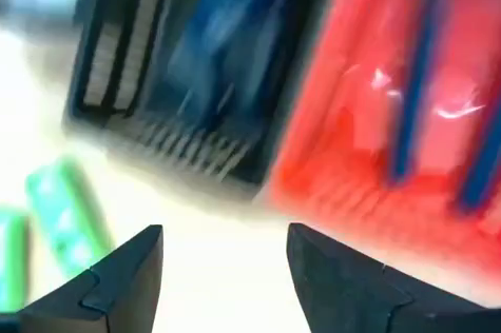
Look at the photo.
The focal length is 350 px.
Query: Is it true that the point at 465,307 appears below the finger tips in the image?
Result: Yes.
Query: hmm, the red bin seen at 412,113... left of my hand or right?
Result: Should be right.
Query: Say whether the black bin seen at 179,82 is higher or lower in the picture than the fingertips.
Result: In the picture, the black bin seen at 179,82 appears higher than the fingertips.
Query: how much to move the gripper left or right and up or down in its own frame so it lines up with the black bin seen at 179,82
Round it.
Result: It's 2cm left and 4cm up in the gripper's frame.
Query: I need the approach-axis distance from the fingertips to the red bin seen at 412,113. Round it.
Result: About 8cm.
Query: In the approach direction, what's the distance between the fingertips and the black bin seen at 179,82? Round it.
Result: 11cm along the approach axis.
